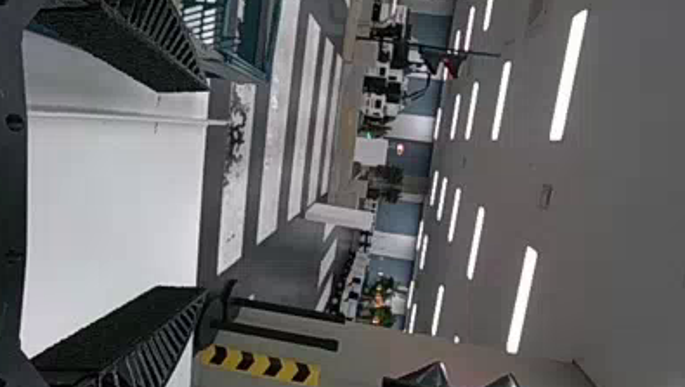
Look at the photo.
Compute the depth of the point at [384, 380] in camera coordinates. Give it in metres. 1.695
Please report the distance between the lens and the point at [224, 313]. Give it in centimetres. 275.3
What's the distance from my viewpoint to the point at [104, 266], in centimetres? 45.8
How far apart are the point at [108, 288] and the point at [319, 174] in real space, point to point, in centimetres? 523.8
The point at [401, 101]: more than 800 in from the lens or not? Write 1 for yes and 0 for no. 0
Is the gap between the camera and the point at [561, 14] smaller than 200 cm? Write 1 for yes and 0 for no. 0
